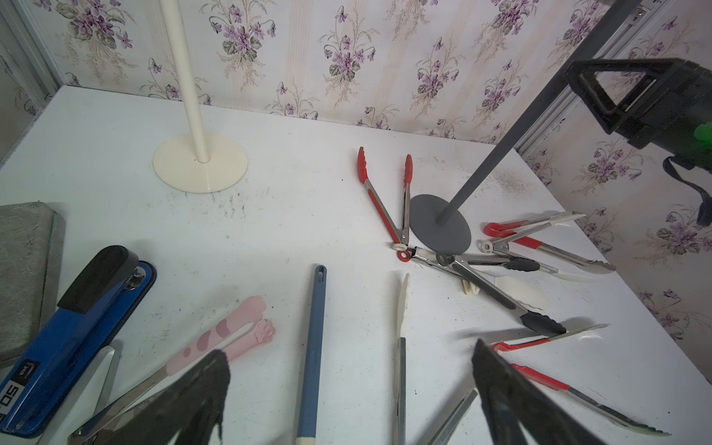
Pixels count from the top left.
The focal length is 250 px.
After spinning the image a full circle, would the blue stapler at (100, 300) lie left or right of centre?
Left.
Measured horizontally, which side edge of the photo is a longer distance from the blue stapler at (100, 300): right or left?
Right.
